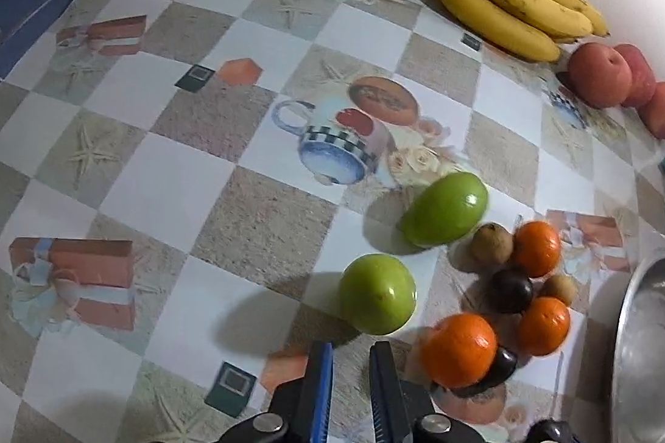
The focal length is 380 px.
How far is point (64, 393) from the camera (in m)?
0.150
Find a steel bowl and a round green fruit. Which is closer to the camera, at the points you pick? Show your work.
Steel bowl: pixel (650, 415), depth ≈ 22.3 cm
Round green fruit: pixel (376, 284), depth ≈ 16.4 cm
Compare the depths: 16.4 < 22.3
Answer: round green fruit
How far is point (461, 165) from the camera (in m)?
0.246
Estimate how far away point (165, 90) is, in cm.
21.6
